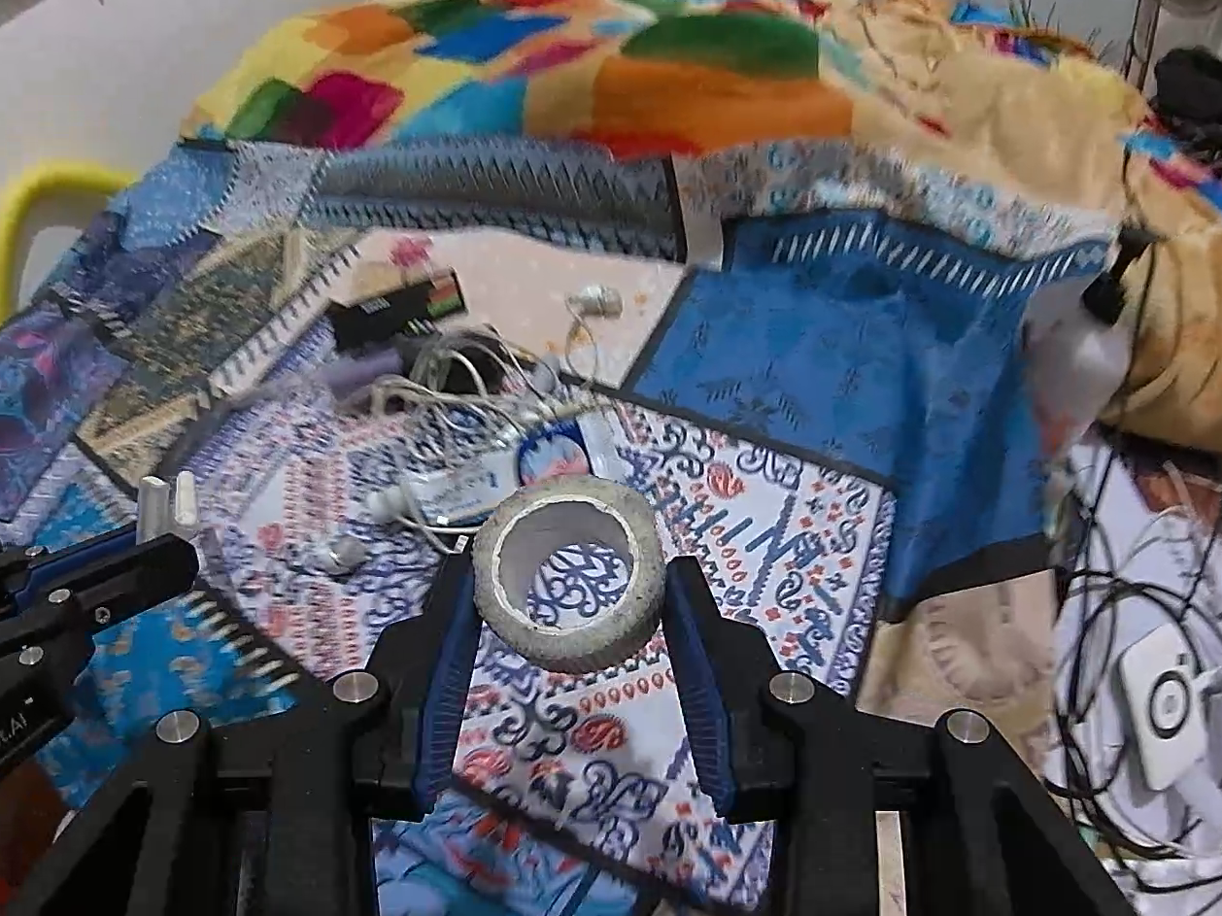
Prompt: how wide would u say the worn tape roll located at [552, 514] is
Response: 3.5 cm.

